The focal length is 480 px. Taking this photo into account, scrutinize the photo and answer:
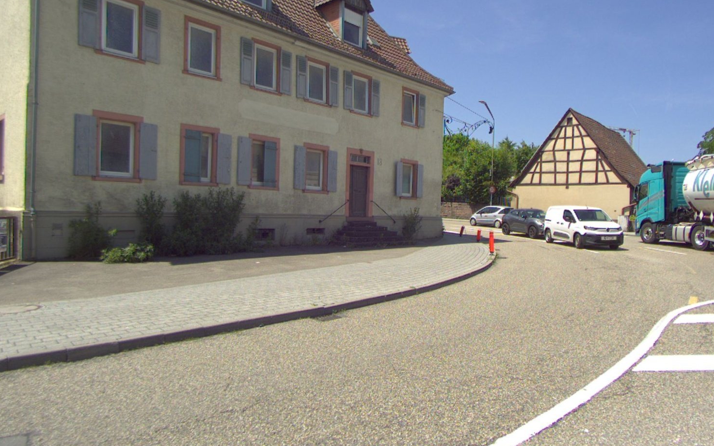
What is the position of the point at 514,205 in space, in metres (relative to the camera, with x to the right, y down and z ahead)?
(12.93, -1.41, 39.30)

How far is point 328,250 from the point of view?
14.9m

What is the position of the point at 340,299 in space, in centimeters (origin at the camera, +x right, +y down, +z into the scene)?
(-27, 118, 765)

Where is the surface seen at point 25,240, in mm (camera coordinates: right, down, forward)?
(-7866, 394, 11228)

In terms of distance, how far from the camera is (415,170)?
22229 mm

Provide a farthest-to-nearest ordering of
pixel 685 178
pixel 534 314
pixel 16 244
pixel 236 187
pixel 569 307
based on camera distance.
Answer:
pixel 685 178 → pixel 236 187 → pixel 16 244 → pixel 569 307 → pixel 534 314

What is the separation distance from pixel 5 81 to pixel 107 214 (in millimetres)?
4380

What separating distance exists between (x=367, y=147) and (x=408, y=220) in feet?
12.5

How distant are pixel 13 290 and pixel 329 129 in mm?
12343

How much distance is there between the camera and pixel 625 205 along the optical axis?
33903 mm

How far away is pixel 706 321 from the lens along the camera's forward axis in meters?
7.05

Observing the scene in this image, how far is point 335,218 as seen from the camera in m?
18.6

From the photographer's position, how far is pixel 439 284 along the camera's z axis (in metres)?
9.93

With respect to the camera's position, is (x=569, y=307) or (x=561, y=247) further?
(x=561, y=247)

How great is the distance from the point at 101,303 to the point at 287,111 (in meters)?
11.1

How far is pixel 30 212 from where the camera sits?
1121 centimetres

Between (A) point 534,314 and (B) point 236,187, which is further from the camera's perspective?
(B) point 236,187

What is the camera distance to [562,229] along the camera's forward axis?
2214cm

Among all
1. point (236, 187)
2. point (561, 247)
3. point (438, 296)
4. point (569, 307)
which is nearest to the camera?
point (569, 307)

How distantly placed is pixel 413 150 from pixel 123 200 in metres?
13.1

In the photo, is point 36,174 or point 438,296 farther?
point 36,174

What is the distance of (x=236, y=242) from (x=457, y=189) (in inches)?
1269

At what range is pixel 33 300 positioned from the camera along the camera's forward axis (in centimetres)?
719
